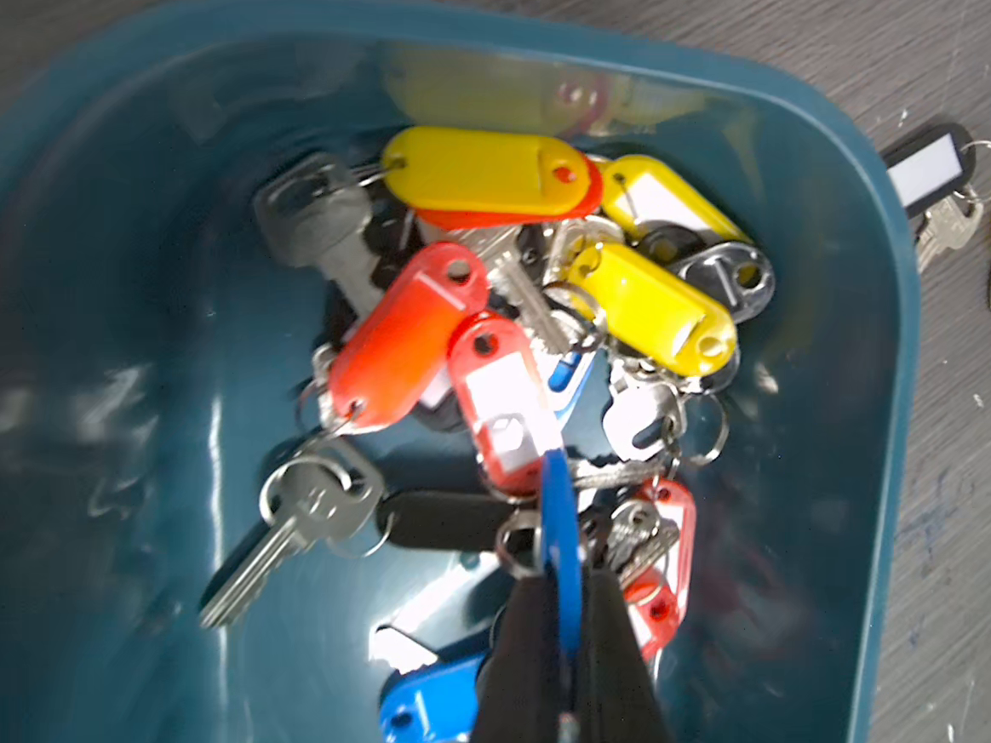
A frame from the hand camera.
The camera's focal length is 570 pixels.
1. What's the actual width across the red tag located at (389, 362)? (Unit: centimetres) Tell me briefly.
Around 2.0 cm, I'd say.
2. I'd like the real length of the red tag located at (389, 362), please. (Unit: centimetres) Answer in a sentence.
That's around 4.8 cm.
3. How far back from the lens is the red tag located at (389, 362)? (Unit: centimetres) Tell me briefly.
13.4 cm or so.
